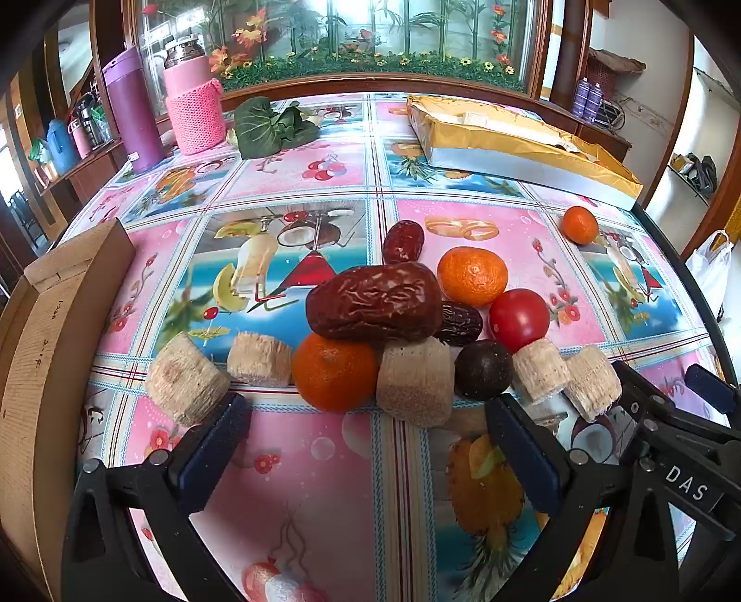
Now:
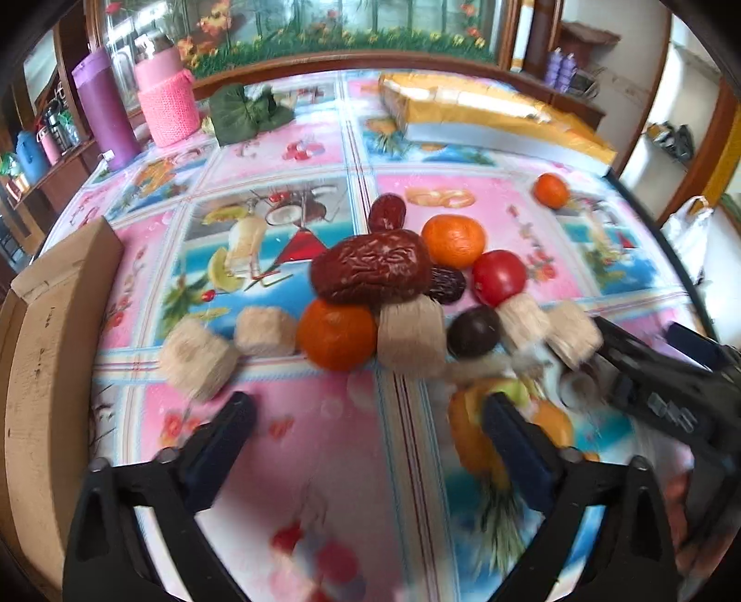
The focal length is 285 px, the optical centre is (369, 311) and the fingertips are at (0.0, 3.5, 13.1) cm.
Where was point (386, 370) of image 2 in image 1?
[385, 414]
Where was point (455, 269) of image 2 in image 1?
[472, 307]
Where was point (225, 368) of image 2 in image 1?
[215, 394]
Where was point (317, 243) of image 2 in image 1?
[327, 269]
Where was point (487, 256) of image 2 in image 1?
[507, 295]
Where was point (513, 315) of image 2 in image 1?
[530, 363]
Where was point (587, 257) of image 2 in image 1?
[612, 298]
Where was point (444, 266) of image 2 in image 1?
[459, 303]
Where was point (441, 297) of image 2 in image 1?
[453, 338]
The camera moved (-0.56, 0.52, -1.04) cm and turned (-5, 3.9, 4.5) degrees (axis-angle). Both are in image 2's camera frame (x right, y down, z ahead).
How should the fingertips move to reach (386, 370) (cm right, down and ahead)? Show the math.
Match in image 1: (385, 414)
Lens distortion: too large to triangulate
Depth by eye ≈ 12.5 cm
Right of the camera = (x - centre x) * depth / focal length = (386 - 369) * 12.5 / 285 = 0.7 cm
Down from the camera = (y - centre y) * depth / focal length = (370 - 311) * 12.5 / 285 = 2.6 cm
Offset = (right, down, depth) - fingertips = (0.7, 2.6, 12.5) - (0.0, 3.5, 13.1) = (0.7, -0.9, -0.6) cm
If I closed now, would that point be between the fingertips? yes
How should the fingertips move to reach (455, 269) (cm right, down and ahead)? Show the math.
Match in image 1: (472, 307)
Lens distortion: small
Without the rotation = (472, 307) rotated by (5, -3.9, -4.5) degrees = (450, 275)
Disparity in y = 275 - 269 = 6 px, too small to triangulate
Depth by eye ≈ 13.7 cm
Right of the camera ≈ 4.3 cm
Down from the camera ≈ -2.1 cm
Offset = (right, down, depth) - fingertips = (4.3, -2.1, 13.7) - (0.0, 3.5, 13.1) = (4.3, -5.6, 0.6) cm
If I closed now, would that point be between the fingertips? no
